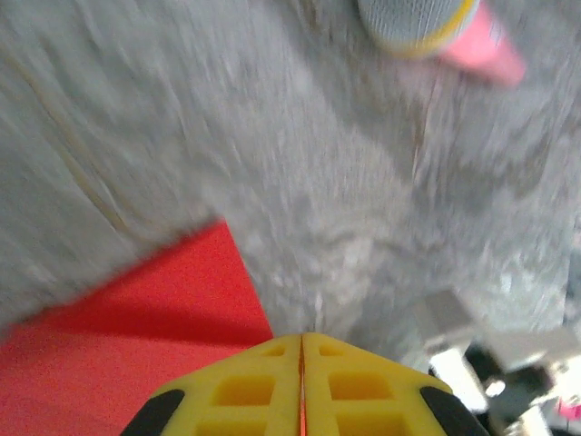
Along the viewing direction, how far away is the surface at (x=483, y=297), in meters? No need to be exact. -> Approximately 0.32 meters
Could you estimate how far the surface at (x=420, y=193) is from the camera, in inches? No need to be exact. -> Approximately 9 inches
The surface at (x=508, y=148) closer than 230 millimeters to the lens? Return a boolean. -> False
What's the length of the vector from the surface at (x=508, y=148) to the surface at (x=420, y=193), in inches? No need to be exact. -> Approximately 6 inches
